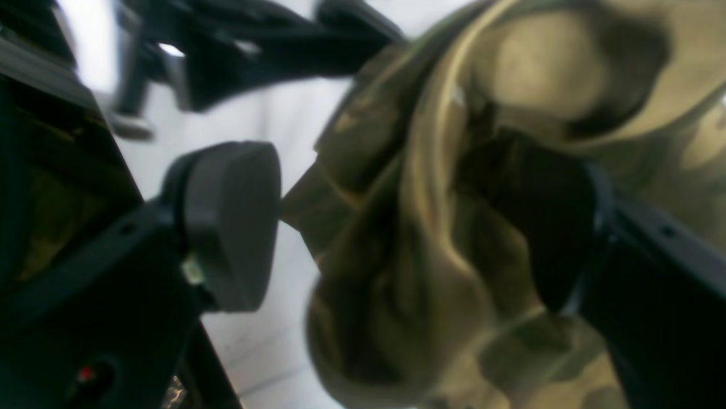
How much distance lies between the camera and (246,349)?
0.28m

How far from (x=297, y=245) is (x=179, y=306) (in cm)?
19.7

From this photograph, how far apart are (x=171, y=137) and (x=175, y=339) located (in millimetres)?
319

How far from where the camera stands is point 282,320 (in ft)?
0.89

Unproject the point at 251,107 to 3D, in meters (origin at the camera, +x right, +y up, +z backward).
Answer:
(-0.086, 0.076, -0.322)

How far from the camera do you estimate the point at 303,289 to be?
0.27 m

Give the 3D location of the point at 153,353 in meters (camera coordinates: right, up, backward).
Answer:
(-0.035, -0.025, -0.071)

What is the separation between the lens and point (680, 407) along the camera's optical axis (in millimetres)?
57

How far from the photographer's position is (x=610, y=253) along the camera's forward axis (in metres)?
0.07

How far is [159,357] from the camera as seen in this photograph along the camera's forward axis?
73 mm

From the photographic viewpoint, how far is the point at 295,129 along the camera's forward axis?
0.977 feet

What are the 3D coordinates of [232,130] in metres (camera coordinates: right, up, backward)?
(-0.102, 0.059, -0.326)

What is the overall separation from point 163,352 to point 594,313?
0.08 meters

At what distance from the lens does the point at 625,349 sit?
67 millimetres

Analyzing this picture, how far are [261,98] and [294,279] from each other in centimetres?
14.6

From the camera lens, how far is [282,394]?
0.26 metres

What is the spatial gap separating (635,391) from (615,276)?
20mm

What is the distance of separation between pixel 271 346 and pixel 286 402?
35 mm
